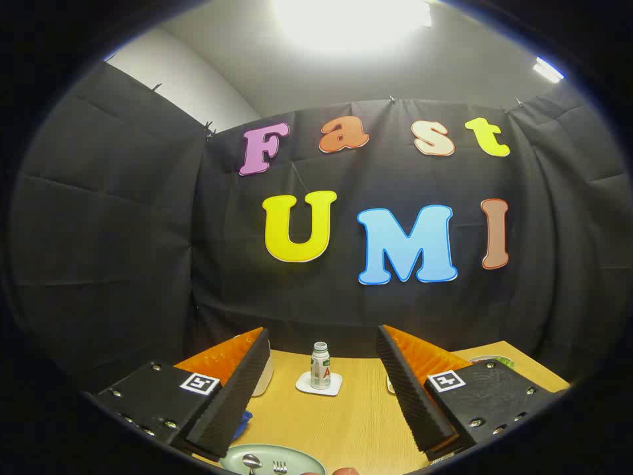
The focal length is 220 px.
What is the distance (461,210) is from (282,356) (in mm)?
974

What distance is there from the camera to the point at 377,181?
0.77 m

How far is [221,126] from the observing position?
1.33 m

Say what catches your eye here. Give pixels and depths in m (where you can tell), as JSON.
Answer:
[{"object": "coaster", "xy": [332, 388], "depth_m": 0.504}, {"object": "pale plate", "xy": [300, 454]}]

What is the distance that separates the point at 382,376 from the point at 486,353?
1.546 ft

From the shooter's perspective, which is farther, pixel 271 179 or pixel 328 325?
pixel 271 179

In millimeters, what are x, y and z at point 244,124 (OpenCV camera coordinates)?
(-382, -687, 952)

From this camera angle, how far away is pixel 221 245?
2.966 feet

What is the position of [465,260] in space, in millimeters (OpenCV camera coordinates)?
(561, 95, 671)

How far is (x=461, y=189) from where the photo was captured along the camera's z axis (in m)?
0.69

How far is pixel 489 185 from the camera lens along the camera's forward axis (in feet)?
2.17

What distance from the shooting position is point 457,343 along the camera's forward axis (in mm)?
643

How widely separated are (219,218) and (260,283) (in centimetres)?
38.8

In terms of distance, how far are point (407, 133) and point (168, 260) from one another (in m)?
1.18

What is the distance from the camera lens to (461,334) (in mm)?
644

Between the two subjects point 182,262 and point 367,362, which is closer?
point 367,362

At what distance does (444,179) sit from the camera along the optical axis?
71.2 centimetres
